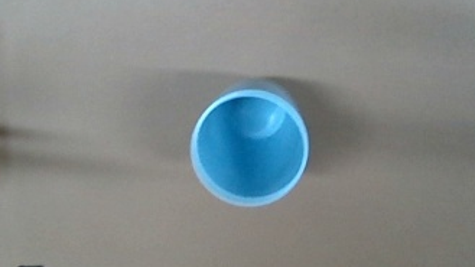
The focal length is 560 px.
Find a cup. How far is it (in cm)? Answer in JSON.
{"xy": [250, 142], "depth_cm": 47.1}
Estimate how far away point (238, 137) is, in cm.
47.2
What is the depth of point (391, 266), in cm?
49.7
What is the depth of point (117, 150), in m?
0.487
